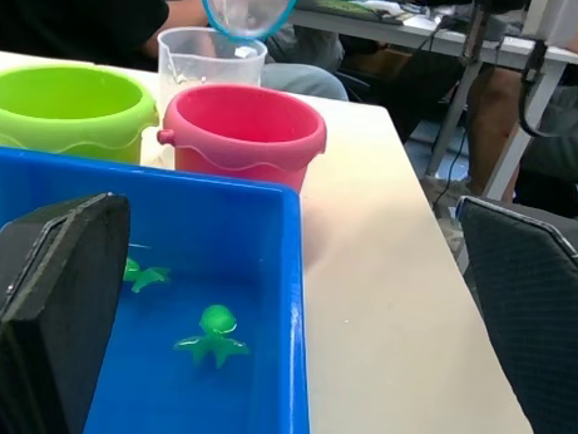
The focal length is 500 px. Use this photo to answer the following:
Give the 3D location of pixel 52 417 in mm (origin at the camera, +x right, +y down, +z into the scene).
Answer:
(-32, 27, 63)

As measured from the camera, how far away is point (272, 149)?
317 millimetres

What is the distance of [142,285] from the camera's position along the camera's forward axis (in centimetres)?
29.7

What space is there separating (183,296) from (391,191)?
26.8 cm

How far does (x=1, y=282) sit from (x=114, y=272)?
0.090ft

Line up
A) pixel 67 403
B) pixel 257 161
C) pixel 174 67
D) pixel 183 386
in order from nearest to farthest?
pixel 67 403 < pixel 183 386 < pixel 257 161 < pixel 174 67

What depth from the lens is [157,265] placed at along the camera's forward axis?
0.308m

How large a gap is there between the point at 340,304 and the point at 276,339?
138 mm

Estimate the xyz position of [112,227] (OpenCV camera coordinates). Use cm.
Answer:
(-3.1, 0.2, 8.5)

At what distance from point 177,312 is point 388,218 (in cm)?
23.8

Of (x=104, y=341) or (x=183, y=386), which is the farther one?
(x=183, y=386)

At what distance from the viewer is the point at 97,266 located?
7.6 centimetres

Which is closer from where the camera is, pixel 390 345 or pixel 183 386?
pixel 183 386

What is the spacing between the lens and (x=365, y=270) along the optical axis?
384mm

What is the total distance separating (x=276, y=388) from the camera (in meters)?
0.189

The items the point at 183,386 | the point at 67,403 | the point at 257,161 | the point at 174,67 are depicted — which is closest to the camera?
the point at 67,403

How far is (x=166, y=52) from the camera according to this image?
1.397ft

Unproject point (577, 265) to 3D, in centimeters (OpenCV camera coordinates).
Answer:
(3.9, 0.7, 6.8)

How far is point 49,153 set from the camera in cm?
28.9

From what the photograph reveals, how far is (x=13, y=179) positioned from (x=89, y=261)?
0.842 ft

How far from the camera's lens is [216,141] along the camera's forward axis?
1.035 feet

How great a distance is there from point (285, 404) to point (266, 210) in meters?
0.136

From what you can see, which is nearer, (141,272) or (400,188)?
(141,272)
